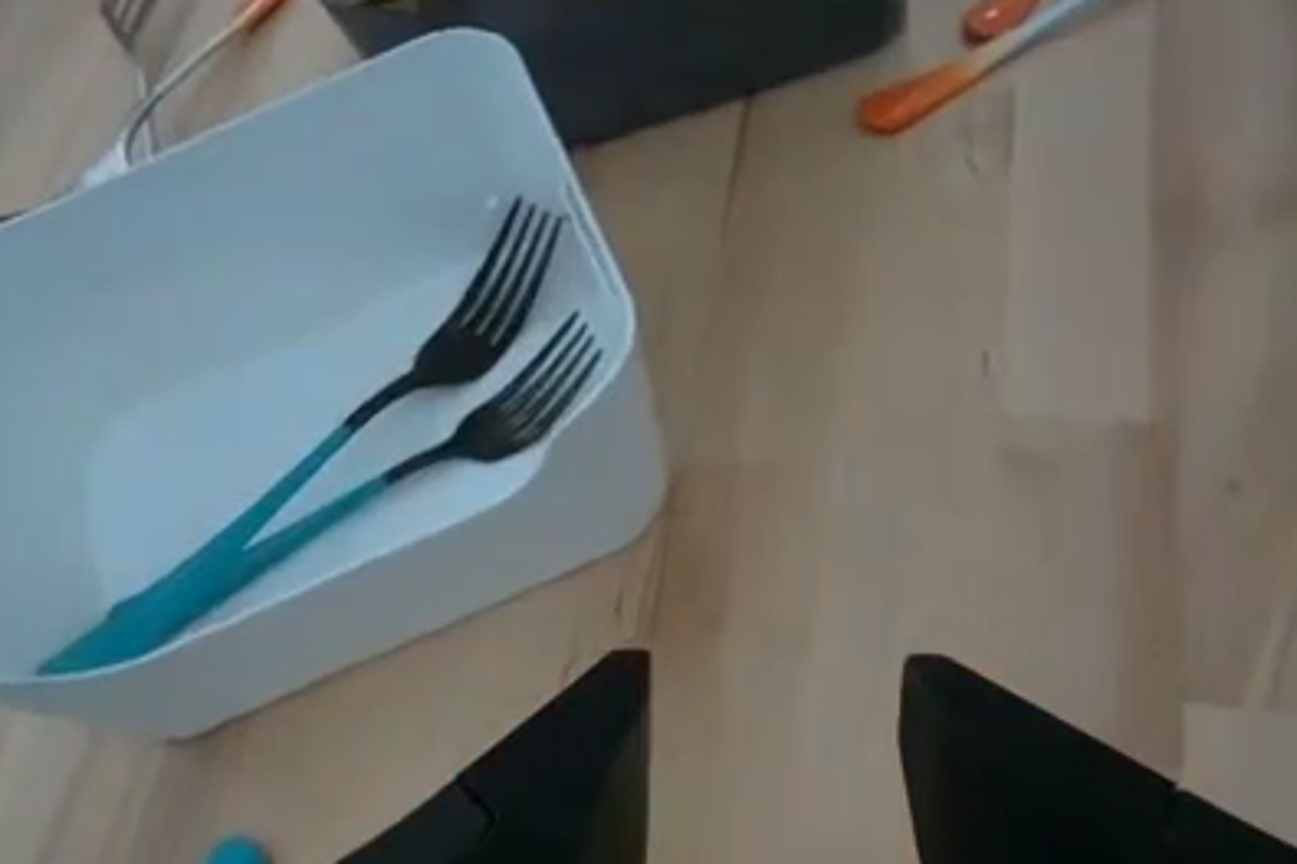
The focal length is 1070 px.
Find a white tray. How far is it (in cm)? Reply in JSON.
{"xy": [132, 343], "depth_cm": 33.9}
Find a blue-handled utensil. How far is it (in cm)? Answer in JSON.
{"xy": [467, 343], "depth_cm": 34.1}
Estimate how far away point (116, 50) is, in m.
0.45
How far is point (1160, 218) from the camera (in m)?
0.32
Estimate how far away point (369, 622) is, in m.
0.28
